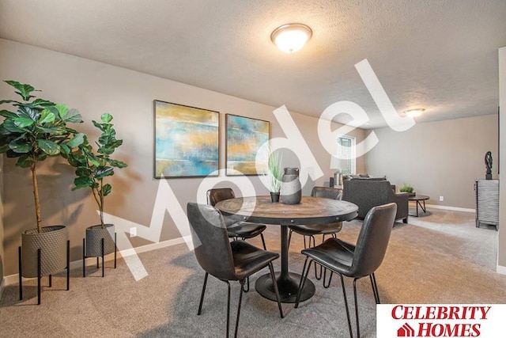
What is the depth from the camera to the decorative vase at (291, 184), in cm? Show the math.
Edge pixels: (290, 167), (290, 204)
Real size across the view ≈ 33.1 cm
Size in the image = 204 - 167 = 37 px
Focal length ≈ 240 px
Depth = focal length · real size / size in the image = 240 · 33.1 / 37 = 214.7 cm
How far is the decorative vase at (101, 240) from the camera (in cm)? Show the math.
Edge pixels: (99, 224), (99, 257)
Real size across the view ≈ 33.2 cm
Size in the image = 257 - 224 = 33 px
Depth = focal length · real size / size in the image = 240 · 33.2 / 33 = 241.5 cm
